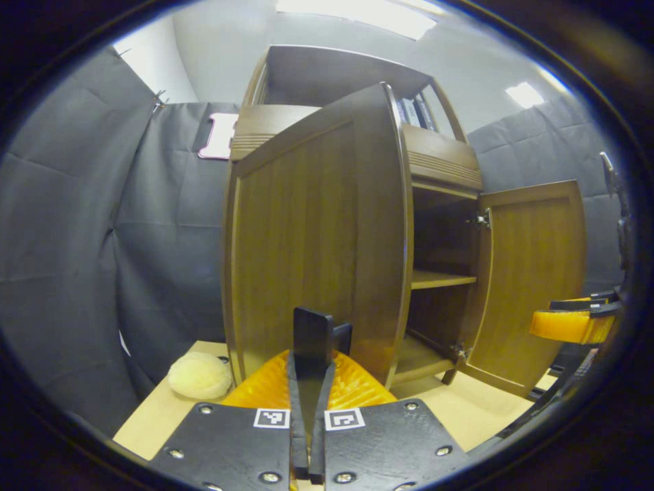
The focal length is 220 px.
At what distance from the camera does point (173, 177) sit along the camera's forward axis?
0.661m

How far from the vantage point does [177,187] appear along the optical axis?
667 millimetres

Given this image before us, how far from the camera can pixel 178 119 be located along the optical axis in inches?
26.02

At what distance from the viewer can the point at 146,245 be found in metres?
0.610

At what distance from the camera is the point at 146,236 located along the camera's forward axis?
24.10 inches

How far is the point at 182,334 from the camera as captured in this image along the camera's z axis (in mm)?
640

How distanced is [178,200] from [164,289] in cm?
38.7

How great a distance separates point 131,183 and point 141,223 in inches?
8.35

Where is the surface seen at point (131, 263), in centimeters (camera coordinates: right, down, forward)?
(-74.1, 7.7, 57.8)

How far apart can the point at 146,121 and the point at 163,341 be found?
113.4 cm

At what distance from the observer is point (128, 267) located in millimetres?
571

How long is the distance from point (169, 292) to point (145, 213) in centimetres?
36.2

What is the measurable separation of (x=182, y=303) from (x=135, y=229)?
0.381 metres

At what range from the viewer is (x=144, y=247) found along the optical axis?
1.992ft

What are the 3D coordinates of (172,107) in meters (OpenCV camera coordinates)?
(-0.726, -0.781, 0.647)

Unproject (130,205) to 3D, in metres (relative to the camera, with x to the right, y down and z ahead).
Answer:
(-0.767, -0.185, 0.584)

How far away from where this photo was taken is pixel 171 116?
0.649 m
